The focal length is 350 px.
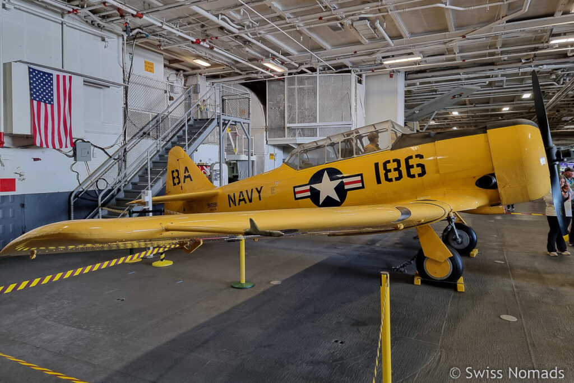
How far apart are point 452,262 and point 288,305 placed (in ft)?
7.42

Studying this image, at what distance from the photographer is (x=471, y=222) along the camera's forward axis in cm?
1107

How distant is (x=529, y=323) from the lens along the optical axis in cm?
360

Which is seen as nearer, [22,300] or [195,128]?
[22,300]

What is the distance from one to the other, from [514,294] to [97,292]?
545 centimetres

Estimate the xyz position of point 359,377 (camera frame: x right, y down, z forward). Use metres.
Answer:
(0.55, 1.42, 2.68)

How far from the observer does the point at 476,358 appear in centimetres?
295

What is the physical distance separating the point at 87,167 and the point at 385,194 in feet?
24.2

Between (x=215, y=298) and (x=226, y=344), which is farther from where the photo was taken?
(x=215, y=298)

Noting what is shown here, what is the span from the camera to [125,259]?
18.2 feet

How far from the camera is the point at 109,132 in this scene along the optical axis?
30.1 feet

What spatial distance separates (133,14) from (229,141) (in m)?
7.80

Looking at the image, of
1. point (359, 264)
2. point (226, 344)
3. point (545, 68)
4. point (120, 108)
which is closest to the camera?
point (226, 344)

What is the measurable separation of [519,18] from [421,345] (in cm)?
938

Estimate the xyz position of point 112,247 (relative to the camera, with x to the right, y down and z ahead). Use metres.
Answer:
(-1.49, 0.47, 3.02)

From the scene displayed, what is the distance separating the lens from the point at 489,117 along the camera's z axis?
2488cm

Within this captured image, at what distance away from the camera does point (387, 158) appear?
5.02 meters

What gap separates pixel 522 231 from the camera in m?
9.12

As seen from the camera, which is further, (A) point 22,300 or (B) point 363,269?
(B) point 363,269

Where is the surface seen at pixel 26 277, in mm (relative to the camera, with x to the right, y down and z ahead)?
(-4118, 1356, 5578)

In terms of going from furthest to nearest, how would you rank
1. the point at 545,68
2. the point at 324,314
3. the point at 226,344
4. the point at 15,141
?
the point at 545,68 > the point at 15,141 > the point at 324,314 > the point at 226,344

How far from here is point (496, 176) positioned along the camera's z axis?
452 cm

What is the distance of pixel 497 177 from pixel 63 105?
8.25 m
